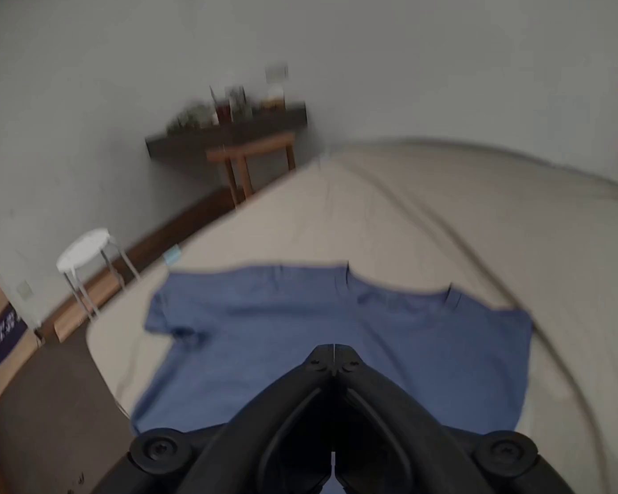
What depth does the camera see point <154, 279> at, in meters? approximately 0.512 m
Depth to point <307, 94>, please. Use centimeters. approximately 138.0 cm
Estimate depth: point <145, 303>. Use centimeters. approximately 44.8 cm
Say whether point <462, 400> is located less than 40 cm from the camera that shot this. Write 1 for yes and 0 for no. 1
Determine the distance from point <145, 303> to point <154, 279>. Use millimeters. approximately 78 mm
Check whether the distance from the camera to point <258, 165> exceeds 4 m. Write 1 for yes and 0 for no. 0
